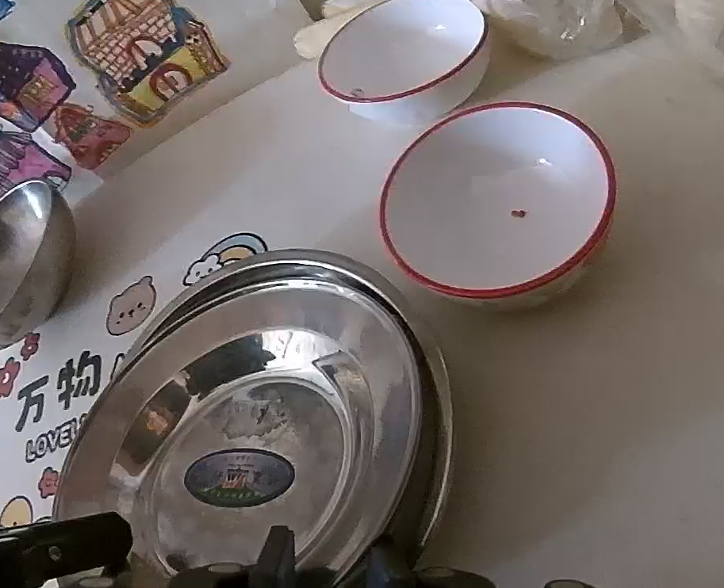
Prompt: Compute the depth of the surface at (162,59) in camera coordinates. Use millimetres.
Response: approx. 338 millimetres

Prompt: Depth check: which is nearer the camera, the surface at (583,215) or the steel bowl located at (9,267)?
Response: the surface at (583,215)

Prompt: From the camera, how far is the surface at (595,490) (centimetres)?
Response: approx. 17.2 centimetres

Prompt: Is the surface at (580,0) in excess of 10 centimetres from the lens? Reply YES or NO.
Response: YES

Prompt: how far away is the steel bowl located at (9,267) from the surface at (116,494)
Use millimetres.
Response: approx. 243 millimetres

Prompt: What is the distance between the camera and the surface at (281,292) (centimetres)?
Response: approx. 20.4 centimetres

